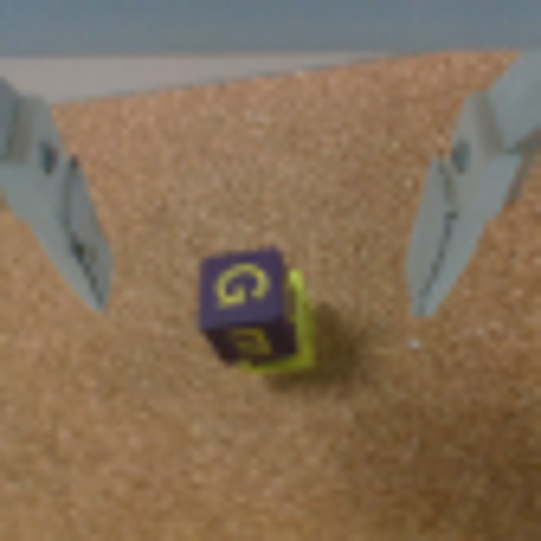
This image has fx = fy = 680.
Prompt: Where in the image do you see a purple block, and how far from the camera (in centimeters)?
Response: (247,299), 27.1cm

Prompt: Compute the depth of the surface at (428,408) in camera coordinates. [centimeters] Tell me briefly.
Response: Close to 30.2cm.

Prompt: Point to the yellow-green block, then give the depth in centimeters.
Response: (305,344), 31.2cm

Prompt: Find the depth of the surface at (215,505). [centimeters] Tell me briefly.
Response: Approximately 29.8cm.

